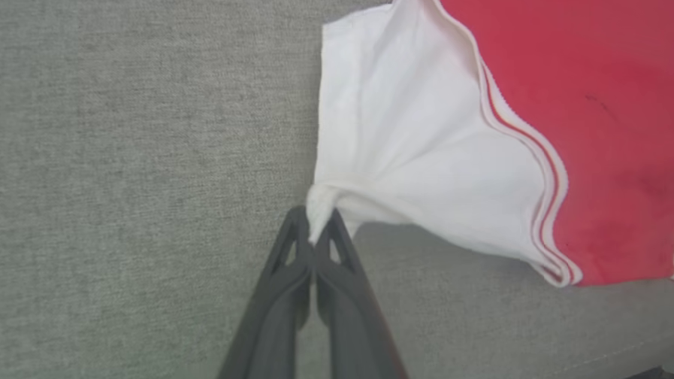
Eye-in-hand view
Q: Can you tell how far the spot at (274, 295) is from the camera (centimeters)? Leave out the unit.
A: 7.1
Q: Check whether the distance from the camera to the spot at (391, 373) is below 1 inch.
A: No.
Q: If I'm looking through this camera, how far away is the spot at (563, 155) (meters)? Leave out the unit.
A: 0.191
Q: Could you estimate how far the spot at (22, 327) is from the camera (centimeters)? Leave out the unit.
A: 12.3
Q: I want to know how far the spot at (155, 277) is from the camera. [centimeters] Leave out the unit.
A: 13.6
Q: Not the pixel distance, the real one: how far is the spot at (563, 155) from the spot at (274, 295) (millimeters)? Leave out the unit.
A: 181
